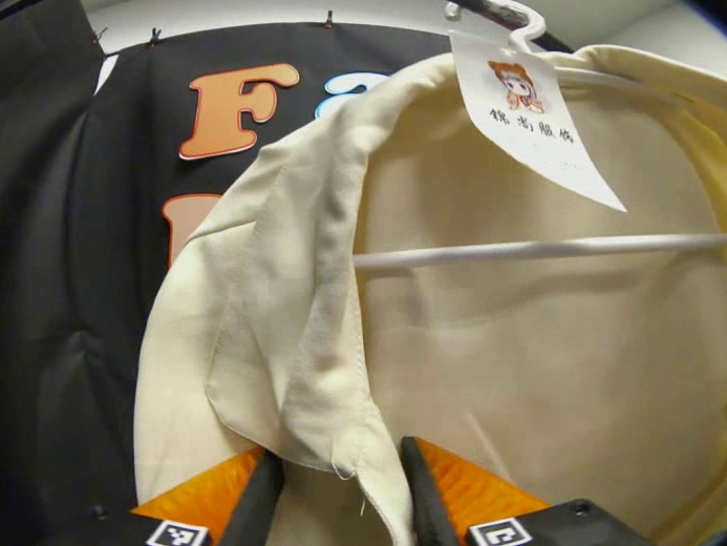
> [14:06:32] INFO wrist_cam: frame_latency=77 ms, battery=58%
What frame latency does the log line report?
77 ms
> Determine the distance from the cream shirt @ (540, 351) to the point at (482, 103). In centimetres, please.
11 cm
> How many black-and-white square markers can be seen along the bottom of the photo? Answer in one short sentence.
There are two square markers.
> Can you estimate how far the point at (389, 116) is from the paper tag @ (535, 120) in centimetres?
6 cm
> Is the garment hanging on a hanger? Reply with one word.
Yes
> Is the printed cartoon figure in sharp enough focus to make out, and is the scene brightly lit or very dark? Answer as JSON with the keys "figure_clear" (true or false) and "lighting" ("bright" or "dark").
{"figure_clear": true, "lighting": "bright"}
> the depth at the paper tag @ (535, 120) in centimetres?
9 cm
